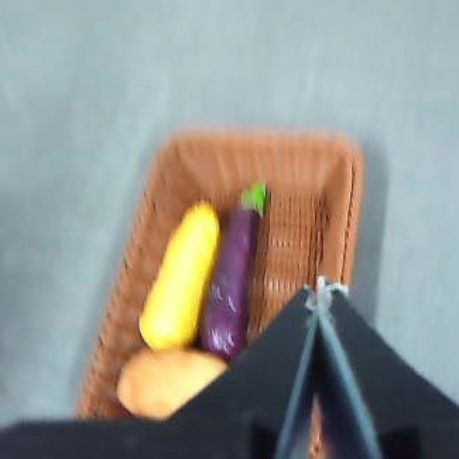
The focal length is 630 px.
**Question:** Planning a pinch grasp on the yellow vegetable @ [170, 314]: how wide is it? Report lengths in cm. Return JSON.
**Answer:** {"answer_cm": 4.1}

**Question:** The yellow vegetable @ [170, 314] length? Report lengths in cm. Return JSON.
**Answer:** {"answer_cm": 13.2}

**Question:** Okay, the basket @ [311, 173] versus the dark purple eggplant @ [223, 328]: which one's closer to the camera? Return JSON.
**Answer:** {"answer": "dark purple eggplant"}

